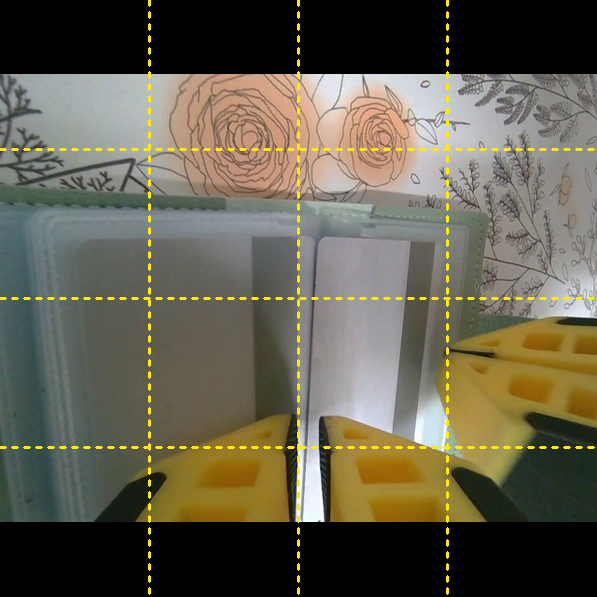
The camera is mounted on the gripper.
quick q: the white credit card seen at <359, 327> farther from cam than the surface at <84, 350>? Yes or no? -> Yes
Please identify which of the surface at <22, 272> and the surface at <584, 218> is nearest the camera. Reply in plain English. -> Between the surface at <22, 272> and the surface at <584, 218>, the one that comes first in depth is the surface at <22, 272>.
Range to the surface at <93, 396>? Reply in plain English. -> The distance between the lens and the surface at <93, 396> is 7.1 cm.
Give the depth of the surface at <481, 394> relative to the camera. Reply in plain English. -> The camera sees the surface at <481, 394> at a depth of 9.9 cm.
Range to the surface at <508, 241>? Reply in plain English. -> The surface at <508, 241> appears at a camera distance of 15.6 cm.
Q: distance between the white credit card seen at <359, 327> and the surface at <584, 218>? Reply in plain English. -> The white credit card seen at <359, 327> and the surface at <584, 218> sit about 16.0 cm from each other.
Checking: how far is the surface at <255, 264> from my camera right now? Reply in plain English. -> From the viewpoint of this photo, the surface at <255, 264> is 8.6 cm away.
